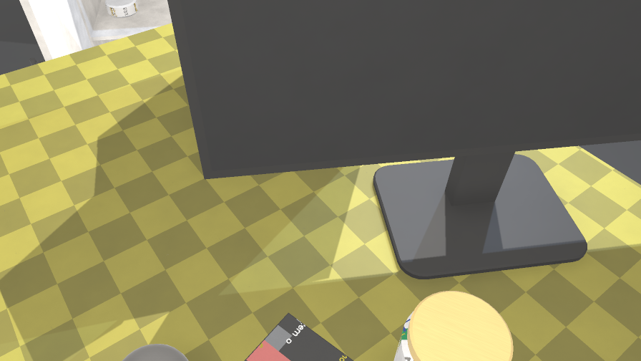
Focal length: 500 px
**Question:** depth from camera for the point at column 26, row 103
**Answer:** about 73.3 centimetres

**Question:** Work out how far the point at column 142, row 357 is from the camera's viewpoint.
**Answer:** about 40.6 centimetres

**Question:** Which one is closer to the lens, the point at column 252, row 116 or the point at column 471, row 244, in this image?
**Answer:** the point at column 252, row 116

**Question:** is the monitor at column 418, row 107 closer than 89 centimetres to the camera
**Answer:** yes

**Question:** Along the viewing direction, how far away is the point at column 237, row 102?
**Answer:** about 43.4 centimetres

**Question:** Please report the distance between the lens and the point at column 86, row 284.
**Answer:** about 52.6 centimetres

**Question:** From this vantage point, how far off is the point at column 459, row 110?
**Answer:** about 47.9 centimetres

